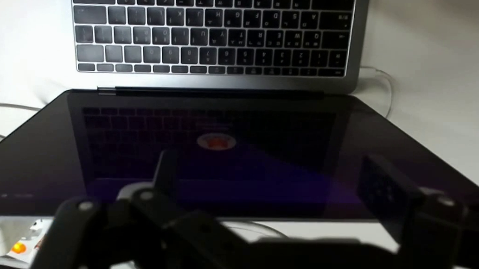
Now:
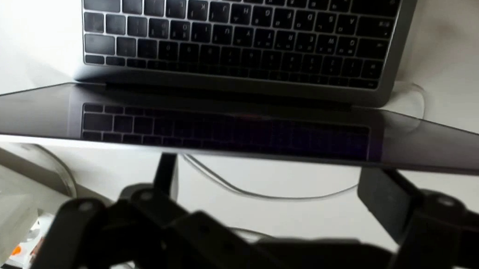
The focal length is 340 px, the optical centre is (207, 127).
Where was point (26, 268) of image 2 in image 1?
[28, 267]
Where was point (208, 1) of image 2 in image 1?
[184, 8]
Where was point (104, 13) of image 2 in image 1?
[93, 25]
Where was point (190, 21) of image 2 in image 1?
[170, 27]
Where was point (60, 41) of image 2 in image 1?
[55, 53]
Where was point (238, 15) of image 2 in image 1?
[211, 19]
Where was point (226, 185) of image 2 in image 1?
hidden
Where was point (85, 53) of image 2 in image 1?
[77, 62]
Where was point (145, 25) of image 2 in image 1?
[129, 33]
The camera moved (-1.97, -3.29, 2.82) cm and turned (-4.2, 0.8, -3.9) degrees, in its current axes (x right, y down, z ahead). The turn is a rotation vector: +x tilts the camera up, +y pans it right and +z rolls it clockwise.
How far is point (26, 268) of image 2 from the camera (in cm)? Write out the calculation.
Same point in image 1: (28, 267)
Lens distortion: small
Corrected for the turn = (28, 267) rotated by (4.2, -0.8, 3.9) degrees = (18, 227)
Disparity in y = 227 − 268 = -41 px
Pixels from centre = 227 − 127 = 100 px
Depth = (focal length × move down − pixels from centre × move ahead) ÷ disparity = (340 × (-3.29) − 100 × 2.82) ÷ (-41) = (-1118.6 − 282) ÷ (-41) = -1400.6 ÷ (-41) = 34.2 cm
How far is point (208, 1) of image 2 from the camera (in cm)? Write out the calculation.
Same point in image 1: (184, 8)
Lens distortion: small
Corrected for the turn = (184, 8) rotated by (4.2, -0.8, 3.9) degrees = (188, -22)
Disparity in y = -22 − 1 = -23 px
Pixels from centre = -22 − 127 = -149 px
Depth = (focal length × move down − pixels from centre × move ahead) ÷ disparity = (340 × (-3.29) − (-149) × 2.82) ÷ (-23) = (-1118.6 − (-420.18)) ÷ (-23) = -698.42 ÷ (-23) = 30.4 cm
